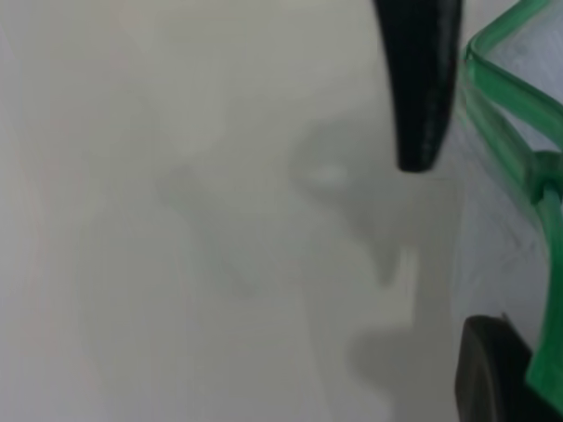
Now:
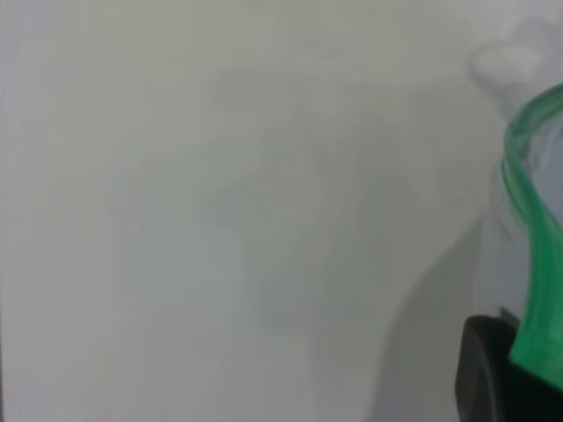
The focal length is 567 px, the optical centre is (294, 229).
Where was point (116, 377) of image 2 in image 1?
out of view
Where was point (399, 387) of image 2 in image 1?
out of view
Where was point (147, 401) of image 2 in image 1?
out of view
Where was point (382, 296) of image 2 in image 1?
[354, 397]
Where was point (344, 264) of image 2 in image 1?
[298, 365]
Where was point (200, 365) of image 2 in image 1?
out of view
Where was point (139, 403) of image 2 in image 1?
out of view
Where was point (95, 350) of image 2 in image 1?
out of view
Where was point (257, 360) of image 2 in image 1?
out of view
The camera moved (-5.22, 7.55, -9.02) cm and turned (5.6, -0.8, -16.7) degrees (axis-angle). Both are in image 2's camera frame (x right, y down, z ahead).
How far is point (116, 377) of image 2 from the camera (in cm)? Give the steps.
Match in image 1: out of view, so can't triangulate
Depth by eye ≈ 37.8 cm
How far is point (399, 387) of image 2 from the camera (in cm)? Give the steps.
Match in image 1: out of view, so can't triangulate
Depth by eye ≈ 34.8 cm
